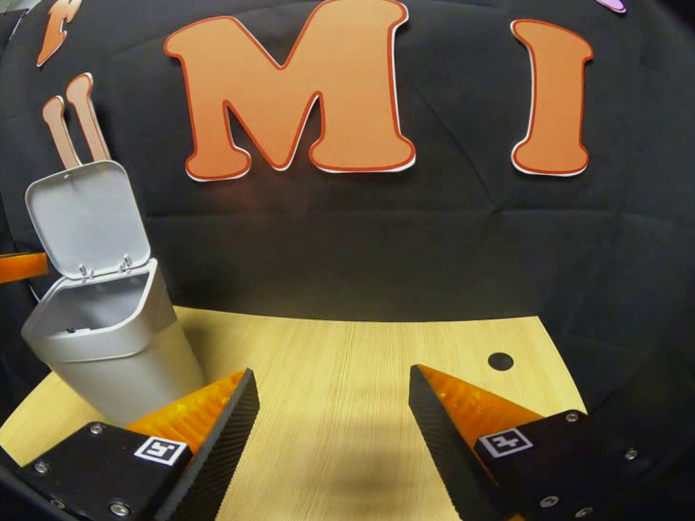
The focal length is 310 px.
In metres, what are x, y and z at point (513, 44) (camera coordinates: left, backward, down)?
(-0.300, -0.339, -0.408)

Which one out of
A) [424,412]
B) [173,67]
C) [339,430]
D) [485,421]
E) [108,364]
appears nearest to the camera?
[485,421]

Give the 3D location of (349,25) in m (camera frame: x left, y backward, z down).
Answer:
(-0.014, -0.351, -0.420)

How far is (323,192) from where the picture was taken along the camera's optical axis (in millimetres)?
557

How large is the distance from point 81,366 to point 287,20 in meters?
0.708

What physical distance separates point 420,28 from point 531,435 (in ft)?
1.837

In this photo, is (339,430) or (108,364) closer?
(108,364)

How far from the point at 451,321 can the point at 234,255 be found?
1.999 ft

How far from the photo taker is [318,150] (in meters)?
0.502

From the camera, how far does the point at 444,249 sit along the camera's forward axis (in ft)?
2.051

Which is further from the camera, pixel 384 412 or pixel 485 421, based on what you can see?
pixel 384 412

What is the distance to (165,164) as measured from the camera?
1.745 feet

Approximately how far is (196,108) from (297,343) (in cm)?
68.5

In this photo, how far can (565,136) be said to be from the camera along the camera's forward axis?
0.433m

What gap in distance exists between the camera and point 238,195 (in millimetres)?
572

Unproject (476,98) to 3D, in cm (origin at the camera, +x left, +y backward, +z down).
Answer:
(-22.7, -42.1, -30.5)

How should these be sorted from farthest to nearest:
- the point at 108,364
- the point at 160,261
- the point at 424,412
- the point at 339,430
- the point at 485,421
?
the point at 160,261 → the point at 339,430 → the point at 108,364 → the point at 424,412 → the point at 485,421

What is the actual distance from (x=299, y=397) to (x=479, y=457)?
63.9 cm

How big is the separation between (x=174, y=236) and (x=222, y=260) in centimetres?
13.9

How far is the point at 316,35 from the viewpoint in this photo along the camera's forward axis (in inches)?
14.37

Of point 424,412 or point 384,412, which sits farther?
point 384,412

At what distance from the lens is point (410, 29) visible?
35.2cm

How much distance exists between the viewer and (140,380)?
1.230 feet
